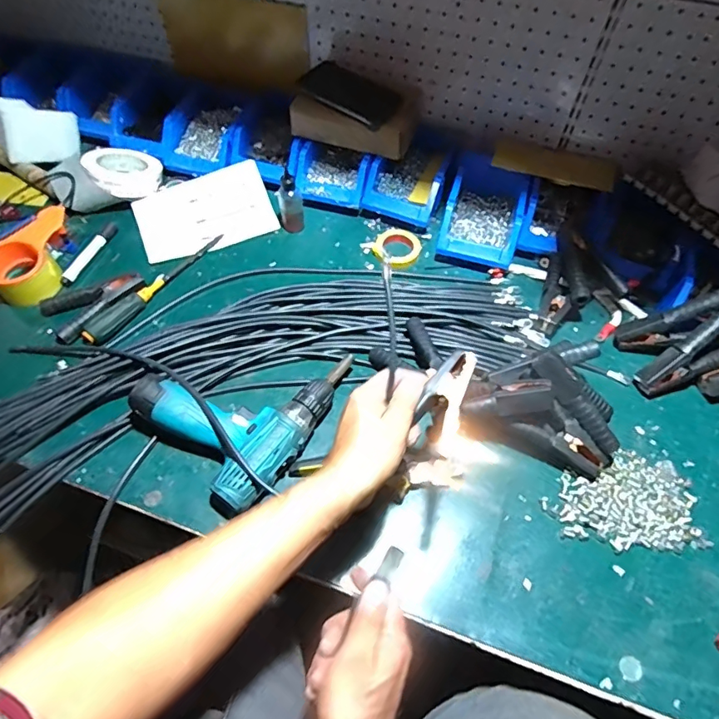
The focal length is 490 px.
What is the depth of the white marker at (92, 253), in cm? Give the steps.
Edge pixels: (114, 223), (62, 283)
True span across the view ≈ 12.3 cm
Apparent span = √((114 − 62)² + (283 − 223)²) = 79 px
Depth = focal length × true span / apparent span = 490 × 12.3 / 79 = 76.3 cm
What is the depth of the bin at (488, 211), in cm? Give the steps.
Edge pixels: (487, 158), (461, 264)
True span across the view ≈ 17.6 cm
Apparent span = √((487 − 461)² + (264 − 158)²) = 109 px
Depth = focal length × true span / apparent span = 490 × 17.6 / 109 = 79.1 cm
